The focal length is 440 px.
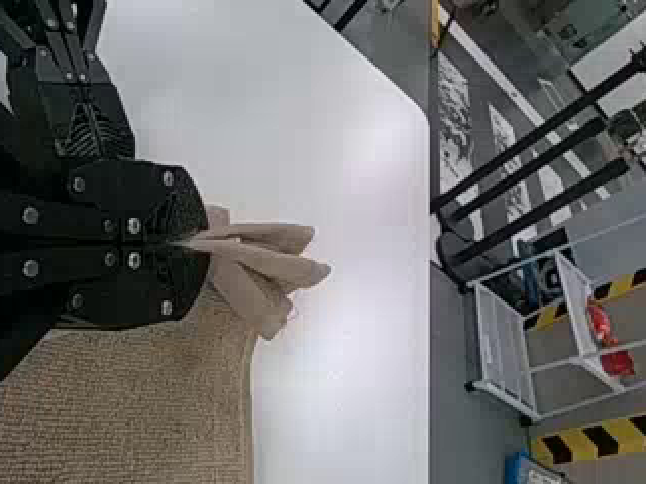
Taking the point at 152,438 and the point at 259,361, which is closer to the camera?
the point at 152,438

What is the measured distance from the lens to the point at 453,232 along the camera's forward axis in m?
2.277

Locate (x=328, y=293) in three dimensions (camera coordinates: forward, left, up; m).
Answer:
(0.383, -0.005, -0.045)

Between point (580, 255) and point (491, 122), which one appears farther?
point (491, 122)

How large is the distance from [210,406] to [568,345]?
209.3cm

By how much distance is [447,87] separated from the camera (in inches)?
135.10

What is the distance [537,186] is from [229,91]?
12.950 ft

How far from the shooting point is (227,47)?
469 mm

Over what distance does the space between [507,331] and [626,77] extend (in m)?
1.189

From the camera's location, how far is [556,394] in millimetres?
1847

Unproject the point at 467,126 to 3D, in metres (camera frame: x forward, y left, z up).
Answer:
(3.295, -1.115, 0.896)

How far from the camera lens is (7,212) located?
12.0 cm

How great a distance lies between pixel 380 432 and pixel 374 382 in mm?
40

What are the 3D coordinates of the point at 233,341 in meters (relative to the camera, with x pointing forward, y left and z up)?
(0.289, 0.057, -0.065)

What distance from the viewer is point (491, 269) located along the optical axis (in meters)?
2.347

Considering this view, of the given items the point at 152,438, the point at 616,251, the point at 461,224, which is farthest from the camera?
the point at 461,224

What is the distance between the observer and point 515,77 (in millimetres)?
5322

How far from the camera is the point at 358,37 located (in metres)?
2.786

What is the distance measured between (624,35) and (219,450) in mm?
9946

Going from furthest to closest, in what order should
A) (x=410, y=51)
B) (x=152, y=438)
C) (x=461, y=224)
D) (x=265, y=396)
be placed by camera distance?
(x=410, y=51) → (x=461, y=224) → (x=265, y=396) → (x=152, y=438)

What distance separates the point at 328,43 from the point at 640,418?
1778 millimetres

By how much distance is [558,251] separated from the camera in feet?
5.959

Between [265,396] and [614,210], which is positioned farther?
[614,210]
